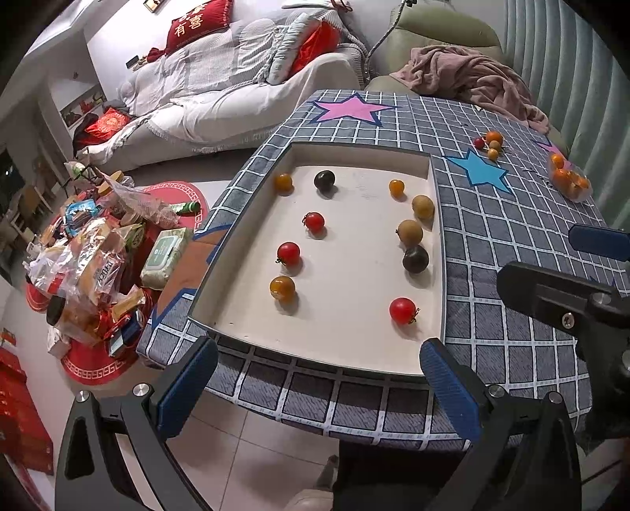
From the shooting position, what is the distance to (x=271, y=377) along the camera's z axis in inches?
7.28

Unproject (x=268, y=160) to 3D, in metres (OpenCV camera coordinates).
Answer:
(-0.082, -0.181, 0.370)

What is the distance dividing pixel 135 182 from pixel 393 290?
7.510 feet

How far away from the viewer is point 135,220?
22.17 inches

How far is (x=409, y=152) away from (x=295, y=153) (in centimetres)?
16.9

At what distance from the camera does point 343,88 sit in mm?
804

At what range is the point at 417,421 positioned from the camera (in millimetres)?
150

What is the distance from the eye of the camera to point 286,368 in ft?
0.623

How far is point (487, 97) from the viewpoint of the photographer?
2.063ft

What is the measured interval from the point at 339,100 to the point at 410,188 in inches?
15.98

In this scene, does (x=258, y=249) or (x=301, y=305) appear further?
(x=258, y=249)

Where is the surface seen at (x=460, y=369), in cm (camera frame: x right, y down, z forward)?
(5.6, 4.0, 7.7)

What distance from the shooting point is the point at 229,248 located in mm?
239

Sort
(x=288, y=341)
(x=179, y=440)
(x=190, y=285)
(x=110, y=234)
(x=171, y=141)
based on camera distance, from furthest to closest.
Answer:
1. (x=171, y=141)
2. (x=179, y=440)
3. (x=110, y=234)
4. (x=190, y=285)
5. (x=288, y=341)

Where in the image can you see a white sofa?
(221, 90)

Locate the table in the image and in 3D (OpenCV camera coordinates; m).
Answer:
(508, 354), at (0.179, 0.081, 0.166)

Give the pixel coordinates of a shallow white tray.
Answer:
[232, 252]

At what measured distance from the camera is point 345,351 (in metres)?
0.192

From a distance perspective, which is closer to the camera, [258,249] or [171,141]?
[258,249]

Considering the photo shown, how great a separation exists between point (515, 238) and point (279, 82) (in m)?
1.230
